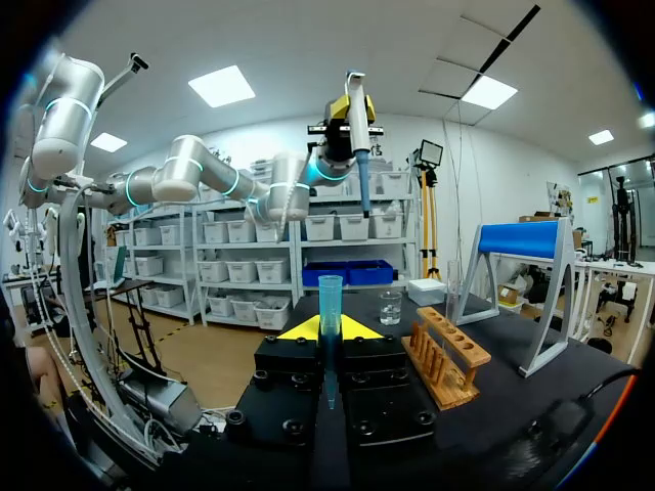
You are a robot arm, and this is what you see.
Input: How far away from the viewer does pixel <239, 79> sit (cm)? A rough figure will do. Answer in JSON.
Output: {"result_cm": 160}
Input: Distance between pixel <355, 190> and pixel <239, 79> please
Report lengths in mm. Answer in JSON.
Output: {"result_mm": 1695}
